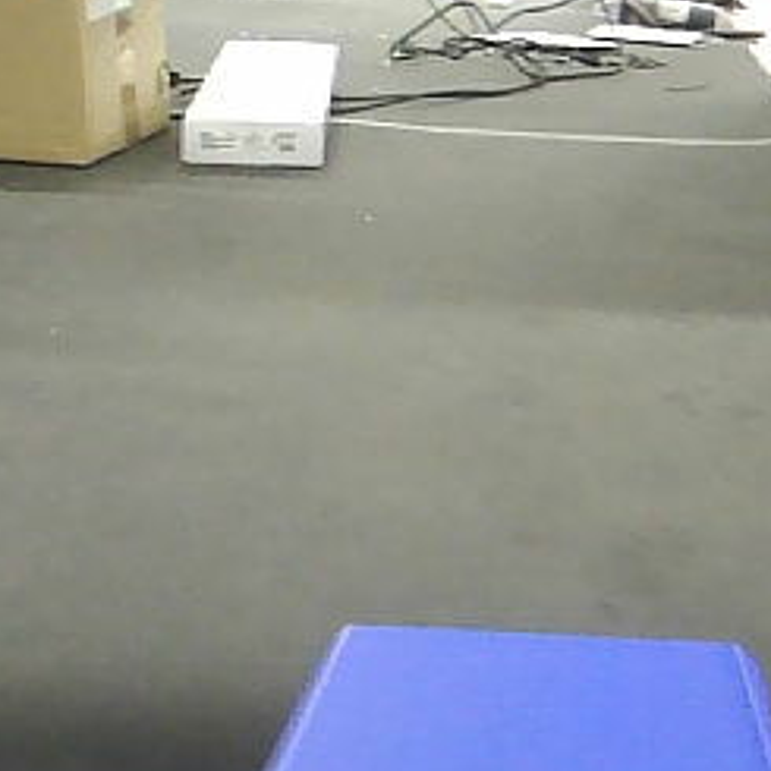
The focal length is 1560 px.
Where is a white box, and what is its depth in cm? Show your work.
Location: (259, 111)
Edge pixels: (192, 100), (327, 106)
Size in the image = sqrt((327 - 192)^2 + (106 - 100)^2) = 135 px
Physical size ≈ 14.1 cm
Distance = focal length * physical size / size in the image = 1560 * 14.1 / 135 = 162.9 cm
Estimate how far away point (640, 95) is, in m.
2.112
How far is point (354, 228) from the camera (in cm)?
136.2
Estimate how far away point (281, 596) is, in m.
0.710
